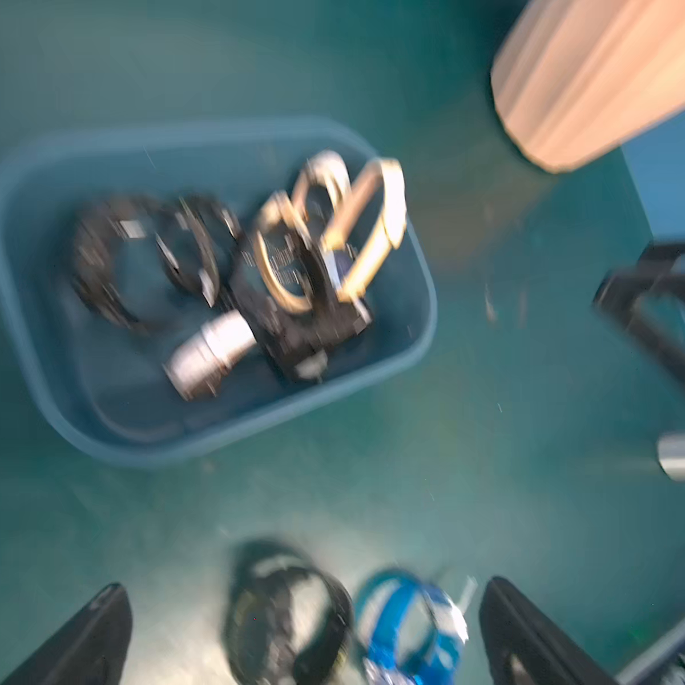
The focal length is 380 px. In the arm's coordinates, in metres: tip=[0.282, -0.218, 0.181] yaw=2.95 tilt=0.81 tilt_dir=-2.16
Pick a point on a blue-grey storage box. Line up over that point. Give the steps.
Blue-grey storage box: at (107, 398)
Spot straight below the gripper: (206, 513)
Offset right in the picture ≈ -0.065 m
Offset up in the picture ≈ 0.065 m
Picture right, in the arm's axes = (cos(yaw), sin(yaw)) = (cos(2.95), sin(2.95)) = (-0.982, 0.190)
Picture up, in the arm's axes = (-sin(yaw), cos(yaw)) = (-0.190, -0.982)
Move = offset right * picture right + offset up * picture up = -0.065 * (-0.982, 0.190) + 0.065 * (-0.190, -0.982) = (0.051, -0.076) m
Target = tip + move = (0.282, -0.218) + (0.051, -0.076) = (0.333, -0.294) m
Length of the move = sqrt(0.051^2 + (-0.076)^2) = 0.092 m
Lined up before the move (within 0.02 m)? 0.092 >= 0.02, so no
